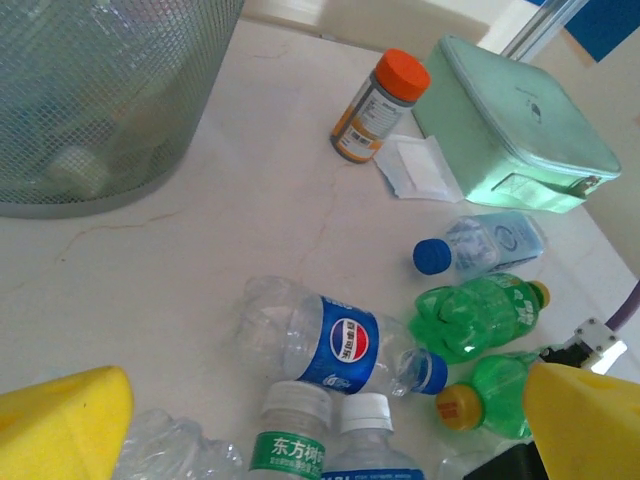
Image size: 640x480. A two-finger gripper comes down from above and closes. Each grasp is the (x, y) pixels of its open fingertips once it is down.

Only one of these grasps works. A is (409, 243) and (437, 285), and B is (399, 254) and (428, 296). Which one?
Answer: A

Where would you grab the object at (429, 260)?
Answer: [[408, 244], [436, 286]]

